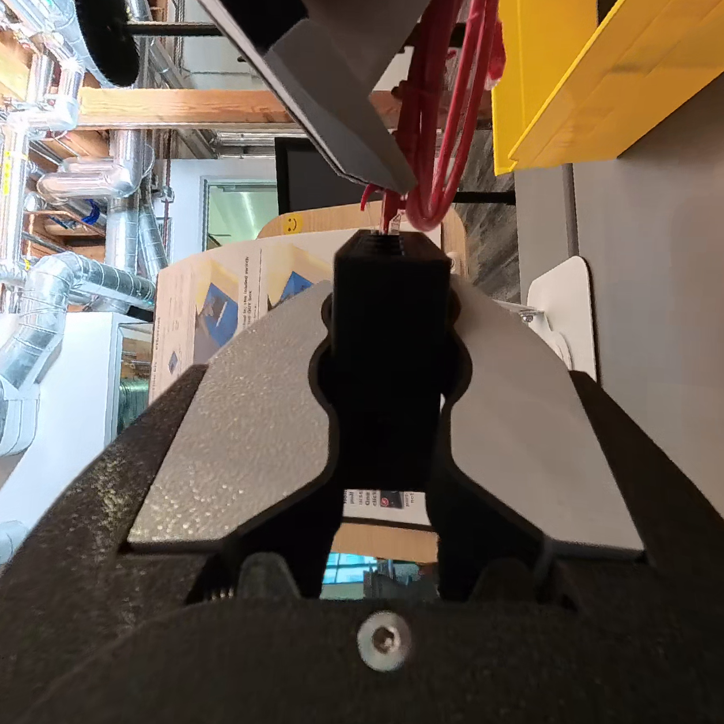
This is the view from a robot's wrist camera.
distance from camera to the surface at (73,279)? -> about 9.0 feet
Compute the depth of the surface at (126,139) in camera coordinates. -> about 10.1 feet
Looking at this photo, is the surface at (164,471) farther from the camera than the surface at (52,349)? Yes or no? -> no
